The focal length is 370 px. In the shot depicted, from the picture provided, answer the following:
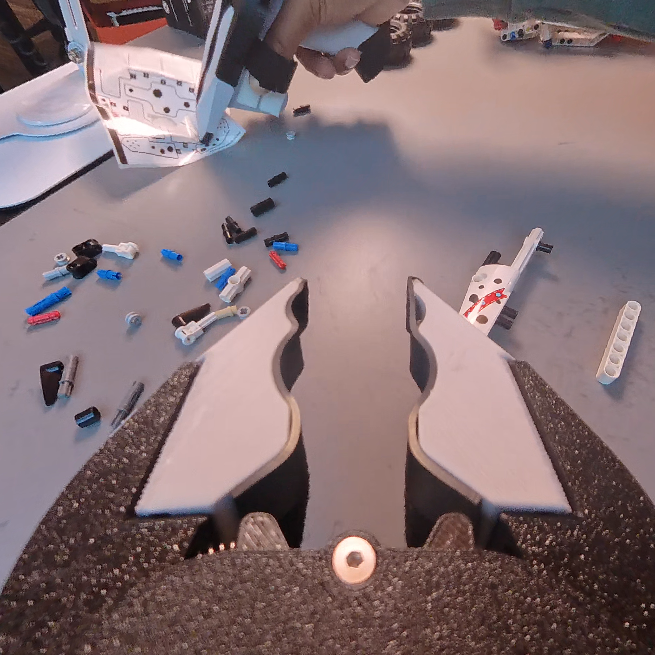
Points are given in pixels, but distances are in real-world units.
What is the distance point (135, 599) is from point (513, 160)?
1.099ft

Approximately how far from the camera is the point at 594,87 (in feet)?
1.090

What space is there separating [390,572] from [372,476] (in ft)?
0.397

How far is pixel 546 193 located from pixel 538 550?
0.275m

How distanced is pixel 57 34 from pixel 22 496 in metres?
2.497

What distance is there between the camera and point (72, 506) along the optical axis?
6.7cm

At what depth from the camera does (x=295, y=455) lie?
0.240 feet

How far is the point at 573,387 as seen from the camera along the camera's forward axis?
17.7cm

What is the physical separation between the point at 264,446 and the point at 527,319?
7.16 inches

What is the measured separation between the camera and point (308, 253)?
0.246m

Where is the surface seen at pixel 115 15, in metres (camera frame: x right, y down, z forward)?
(-0.892, -1.341, 1.705)

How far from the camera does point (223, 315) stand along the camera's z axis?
22.0 centimetres

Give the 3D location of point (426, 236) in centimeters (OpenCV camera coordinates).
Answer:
(6.9, -6.2, 24.5)

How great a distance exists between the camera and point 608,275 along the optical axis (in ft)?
0.698

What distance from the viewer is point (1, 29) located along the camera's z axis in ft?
4.825

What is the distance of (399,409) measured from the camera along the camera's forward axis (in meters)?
0.182

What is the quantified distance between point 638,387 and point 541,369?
0.155 feet

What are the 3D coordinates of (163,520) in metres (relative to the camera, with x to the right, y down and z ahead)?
(-0.026, 0.031, 0.065)
